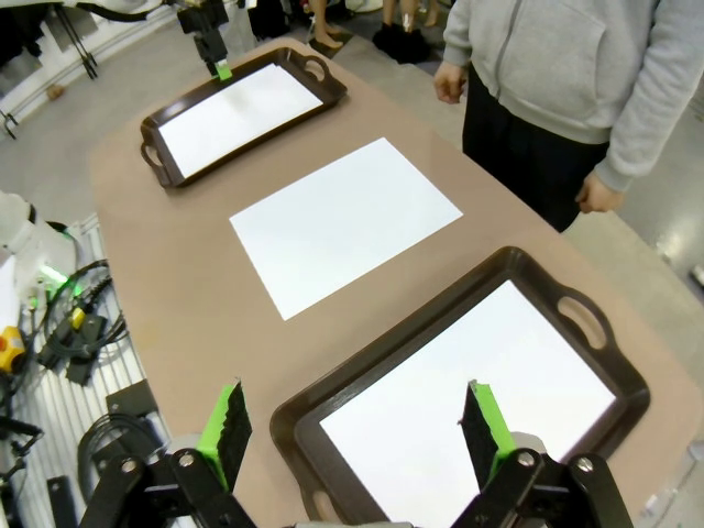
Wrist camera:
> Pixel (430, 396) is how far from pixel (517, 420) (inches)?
4.2 in
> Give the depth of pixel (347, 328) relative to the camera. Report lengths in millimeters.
496 mm
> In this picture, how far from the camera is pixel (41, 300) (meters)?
0.694 m
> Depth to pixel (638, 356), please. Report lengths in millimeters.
419 mm
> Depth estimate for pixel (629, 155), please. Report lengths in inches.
20.2 in
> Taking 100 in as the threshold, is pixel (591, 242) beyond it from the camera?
No
